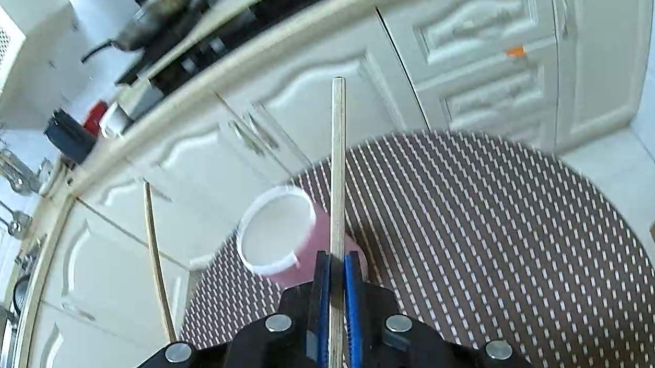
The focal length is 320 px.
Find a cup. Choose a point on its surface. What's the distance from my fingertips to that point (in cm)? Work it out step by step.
Where the fingertips would meet: at (337, 269), depth ≈ 12.9 cm
Cup: at (283, 238), depth ≈ 26.8 cm
Ahead = object depth - fingertip depth = 26.8 - 12.9 = 13.9 cm
Right of the fingertips ≈ -4.4 cm
Down from the fingertips ≈ 1.2 cm
Total distance = √(ahead² + right² + down²) = √(13.9² + (-4.4)² + 1.2²) = 14.6 cm
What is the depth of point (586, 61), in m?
0.620
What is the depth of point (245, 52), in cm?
62.0
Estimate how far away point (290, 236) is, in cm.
26.5
